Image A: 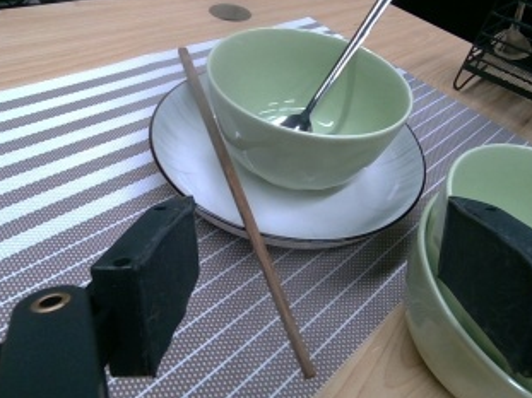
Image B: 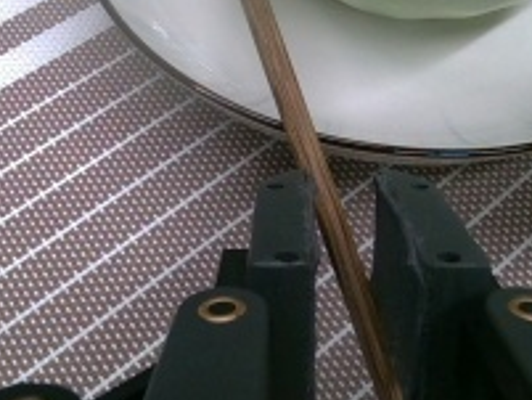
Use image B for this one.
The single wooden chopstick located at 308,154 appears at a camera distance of 10 centimetres.
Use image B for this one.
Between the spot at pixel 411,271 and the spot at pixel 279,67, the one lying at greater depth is the spot at pixel 279,67.
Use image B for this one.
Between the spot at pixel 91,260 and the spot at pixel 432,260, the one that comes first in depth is the spot at pixel 432,260.
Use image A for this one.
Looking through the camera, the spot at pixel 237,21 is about 43 centimetres away.
